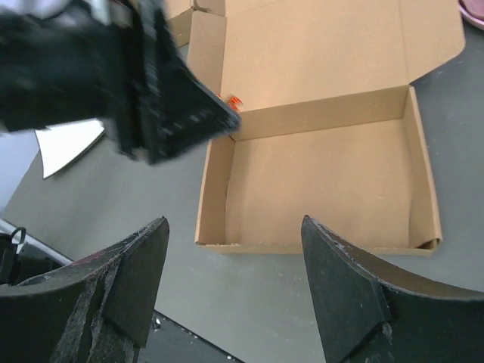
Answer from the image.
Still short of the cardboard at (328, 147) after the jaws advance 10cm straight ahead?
Yes
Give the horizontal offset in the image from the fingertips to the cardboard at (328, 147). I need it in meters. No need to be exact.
0.13 right
